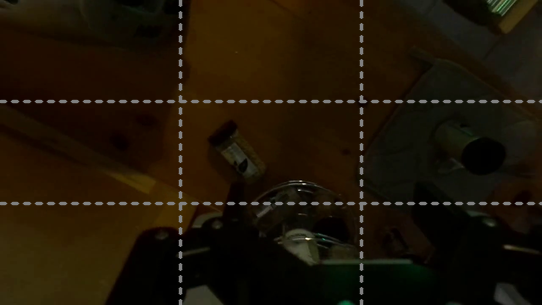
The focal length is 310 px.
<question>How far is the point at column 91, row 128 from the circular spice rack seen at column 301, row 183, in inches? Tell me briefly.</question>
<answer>About 12.7 inches.</answer>
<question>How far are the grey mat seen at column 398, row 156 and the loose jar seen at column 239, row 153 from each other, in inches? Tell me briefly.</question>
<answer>9.3 inches or so.</answer>
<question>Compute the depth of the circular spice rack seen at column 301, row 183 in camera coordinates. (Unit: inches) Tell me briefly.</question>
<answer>Looks like 18.3 inches.</answer>
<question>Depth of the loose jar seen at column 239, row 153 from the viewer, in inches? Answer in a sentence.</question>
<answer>That's 16.8 inches.</answer>
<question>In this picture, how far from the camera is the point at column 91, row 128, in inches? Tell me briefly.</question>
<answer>18.1 inches from the camera.</answer>
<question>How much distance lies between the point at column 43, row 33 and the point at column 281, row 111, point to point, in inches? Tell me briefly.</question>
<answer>Just about 11.0 inches.</answer>
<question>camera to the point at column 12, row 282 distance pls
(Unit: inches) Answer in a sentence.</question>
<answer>The camera is 10.8 inches from the point at column 12, row 282.</answer>
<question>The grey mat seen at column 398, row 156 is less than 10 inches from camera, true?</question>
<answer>no</answer>
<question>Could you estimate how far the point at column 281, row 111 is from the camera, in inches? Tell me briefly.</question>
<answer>Close to 17.6 inches.</answer>
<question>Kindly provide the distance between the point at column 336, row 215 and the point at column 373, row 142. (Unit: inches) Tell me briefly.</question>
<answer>roughly 4.9 inches</answer>
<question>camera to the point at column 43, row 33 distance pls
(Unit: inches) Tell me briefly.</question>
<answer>Somewhere near 10.0 inches.</answer>
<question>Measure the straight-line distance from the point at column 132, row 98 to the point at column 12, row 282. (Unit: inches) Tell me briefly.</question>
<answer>Around 10.1 inches, point to point.</answer>
